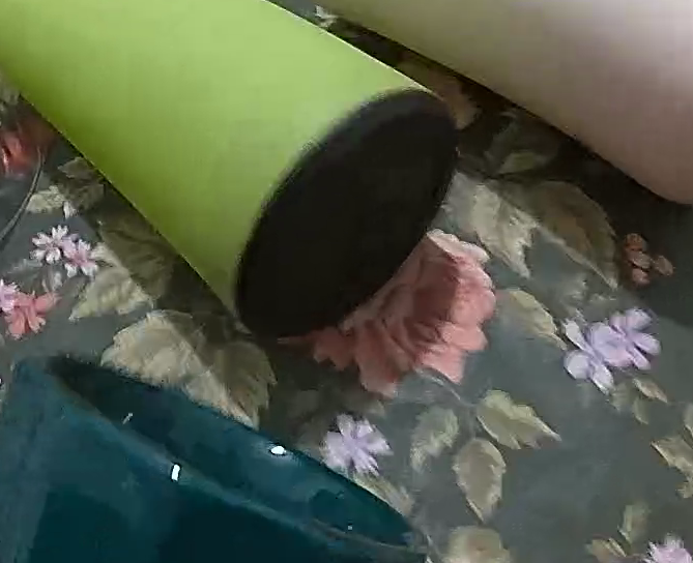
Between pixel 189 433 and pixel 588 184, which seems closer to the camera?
pixel 189 433

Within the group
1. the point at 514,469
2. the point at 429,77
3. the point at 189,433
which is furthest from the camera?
the point at 429,77

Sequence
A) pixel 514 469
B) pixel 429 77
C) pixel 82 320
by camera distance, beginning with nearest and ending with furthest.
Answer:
pixel 514 469 < pixel 82 320 < pixel 429 77

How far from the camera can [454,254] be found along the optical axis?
0.554 feet

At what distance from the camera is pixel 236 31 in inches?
5.02

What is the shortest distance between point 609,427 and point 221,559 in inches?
4.41

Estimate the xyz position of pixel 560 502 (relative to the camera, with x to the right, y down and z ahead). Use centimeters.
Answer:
(5.2, 4.7, 13.7)

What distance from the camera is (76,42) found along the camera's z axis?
0.144 m

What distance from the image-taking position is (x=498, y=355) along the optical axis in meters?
0.155

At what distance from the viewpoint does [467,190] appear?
0.179 m

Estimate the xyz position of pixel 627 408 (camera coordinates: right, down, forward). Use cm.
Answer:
(7.2, 2.7, 14.8)

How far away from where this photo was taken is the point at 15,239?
0.586 feet

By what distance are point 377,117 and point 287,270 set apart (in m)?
0.035

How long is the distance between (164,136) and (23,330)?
0.254 feet

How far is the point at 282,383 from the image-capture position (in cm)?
15.2

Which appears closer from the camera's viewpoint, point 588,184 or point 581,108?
point 581,108

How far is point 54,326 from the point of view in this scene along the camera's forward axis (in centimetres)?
16.2

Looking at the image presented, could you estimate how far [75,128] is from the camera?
152mm

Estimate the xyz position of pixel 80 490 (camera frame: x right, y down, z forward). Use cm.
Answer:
(-3.1, 2.4, 6.7)

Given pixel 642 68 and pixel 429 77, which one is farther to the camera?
pixel 429 77

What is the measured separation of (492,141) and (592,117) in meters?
0.040

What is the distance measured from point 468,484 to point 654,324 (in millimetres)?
69

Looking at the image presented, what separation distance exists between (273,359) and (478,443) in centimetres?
5.3
